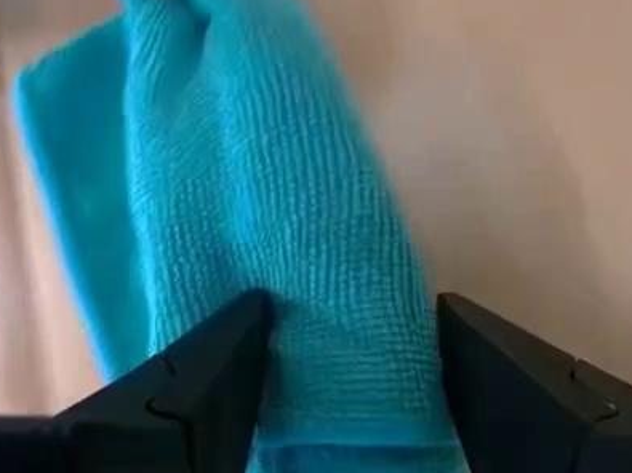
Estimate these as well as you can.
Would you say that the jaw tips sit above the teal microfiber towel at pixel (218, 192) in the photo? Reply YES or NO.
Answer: NO
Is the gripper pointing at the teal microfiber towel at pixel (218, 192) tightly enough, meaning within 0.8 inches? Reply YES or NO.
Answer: NO
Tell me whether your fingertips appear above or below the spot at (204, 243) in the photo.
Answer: below
